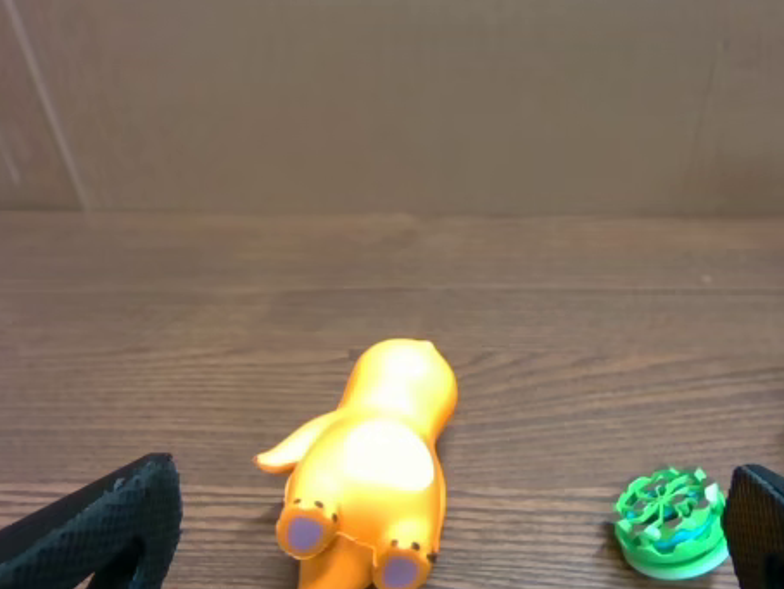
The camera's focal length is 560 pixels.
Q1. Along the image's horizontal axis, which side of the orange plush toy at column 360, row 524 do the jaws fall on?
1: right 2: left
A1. 1

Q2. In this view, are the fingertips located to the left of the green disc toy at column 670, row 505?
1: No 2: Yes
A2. 2

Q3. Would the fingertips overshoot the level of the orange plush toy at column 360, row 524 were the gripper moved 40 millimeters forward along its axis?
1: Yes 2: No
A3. 2

